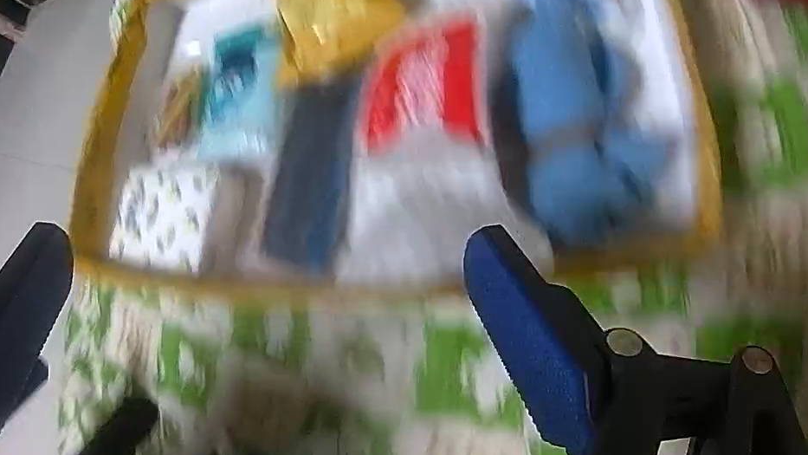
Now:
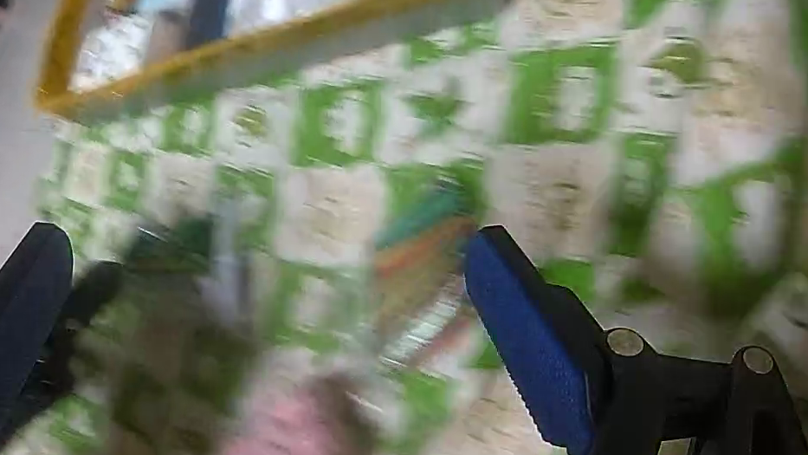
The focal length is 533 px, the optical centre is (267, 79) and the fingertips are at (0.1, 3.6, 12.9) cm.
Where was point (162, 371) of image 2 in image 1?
out of view
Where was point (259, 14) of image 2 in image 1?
[390, 250]
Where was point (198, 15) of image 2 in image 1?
[283, 197]
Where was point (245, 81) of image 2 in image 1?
[354, 305]
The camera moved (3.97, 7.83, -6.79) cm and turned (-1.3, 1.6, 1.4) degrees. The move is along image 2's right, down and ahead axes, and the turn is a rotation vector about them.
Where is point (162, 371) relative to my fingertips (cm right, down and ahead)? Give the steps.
Same point in image 1: out of view, so can't triangulate
Depth by eye ≈ 23.1 cm
Right of the camera ≈ -5.2 cm
Down from the camera ≈ 14.4 cm
Offset = (right, down, depth) − fingertips = (-5.2, 14.4, 23.1) − (0.1, 3.6, 12.9) = (-5.3, 10.8, 10.2) cm
Would closing now pinch that exact spot? no
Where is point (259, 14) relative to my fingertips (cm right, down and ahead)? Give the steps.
Same point in image 1: (390, 250)
Lens distortion: small
Corrected for the turn = (390, 250) rotated by (1.3, -1.6, -1.4) degrees = (378, 233)
Shift in y = 233 − 14 = 219 px
Pixels from centre = 233 − 79 = 154 px
Depth = (focal length × move down − pixels from centre × move ahead) / shift = (533 × 7.83 − 154 × (-6.79)) / 219 = (4173.39 − (-1045.66)) / 219 = 5219.05 / 219 = 23.8 cm
Right of the camera = (x − centre x) × depth / focal length = (259 − 267) × 23.8 / 533 = -0.4 cm
Down from the camera = (y − centre y) × depth / focal length = (14 − 79) × 23.8 / 533 = -2.9 cm
Offset = (right, down, depth) − fingertips = (-0.4, -2.9, 23.8) − (0.1, 3.6, 12.9) = (-0.5, -6.5, 10.9) cm
Would closing now pinch that exact spot? no
